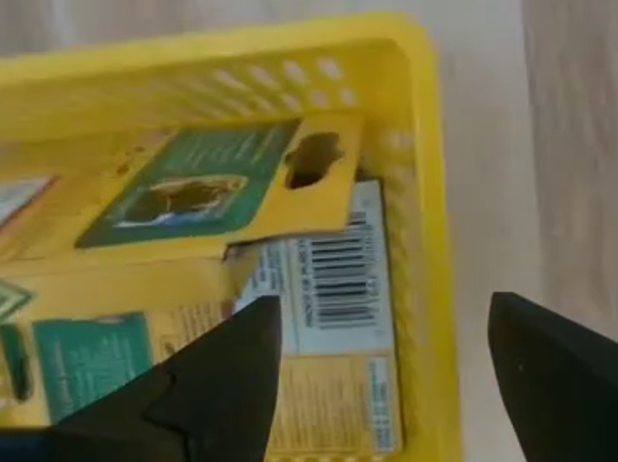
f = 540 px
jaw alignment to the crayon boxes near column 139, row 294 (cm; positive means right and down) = -4, -1
